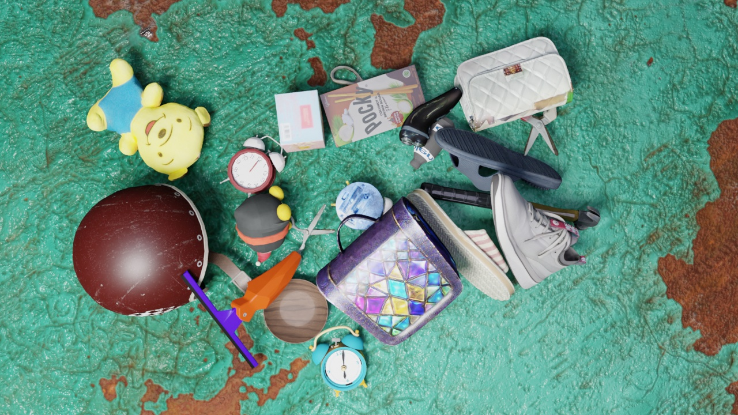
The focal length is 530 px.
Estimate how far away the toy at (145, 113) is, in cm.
96.7
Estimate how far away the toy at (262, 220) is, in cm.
96.4
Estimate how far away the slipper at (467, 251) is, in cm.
97.3
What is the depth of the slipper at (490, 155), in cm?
98.3
